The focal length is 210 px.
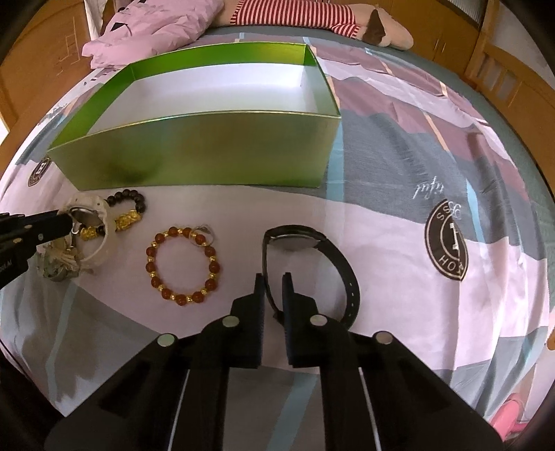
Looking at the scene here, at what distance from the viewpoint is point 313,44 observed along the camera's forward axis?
0.406 meters

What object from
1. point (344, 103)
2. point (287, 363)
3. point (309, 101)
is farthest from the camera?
point (344, 103)

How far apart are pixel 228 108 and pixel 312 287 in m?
0.215

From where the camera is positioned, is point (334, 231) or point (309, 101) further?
point (309, 101)

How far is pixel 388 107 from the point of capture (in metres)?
0.235

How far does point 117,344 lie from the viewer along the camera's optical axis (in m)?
0.103

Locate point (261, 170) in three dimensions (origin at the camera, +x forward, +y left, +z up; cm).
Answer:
(15.4, 1.0, 4.0)

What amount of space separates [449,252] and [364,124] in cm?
17.2

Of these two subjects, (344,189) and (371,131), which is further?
(371,131)

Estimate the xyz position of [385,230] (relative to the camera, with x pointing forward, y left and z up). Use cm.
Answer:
(15.4, -8.8, -0.4)

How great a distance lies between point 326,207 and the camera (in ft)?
0.528

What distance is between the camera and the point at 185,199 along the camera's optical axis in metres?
0.161

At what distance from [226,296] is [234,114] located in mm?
110

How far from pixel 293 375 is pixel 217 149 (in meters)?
0.152

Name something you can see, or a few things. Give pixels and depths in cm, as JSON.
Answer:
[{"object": "bed", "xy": [398, 215], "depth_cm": 16.1}, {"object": "black watch", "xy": [295, 239], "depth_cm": 14.2}]

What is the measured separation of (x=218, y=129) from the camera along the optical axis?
4.67 inches

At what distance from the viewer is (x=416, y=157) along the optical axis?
0.602ft

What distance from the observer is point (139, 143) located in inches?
4.79
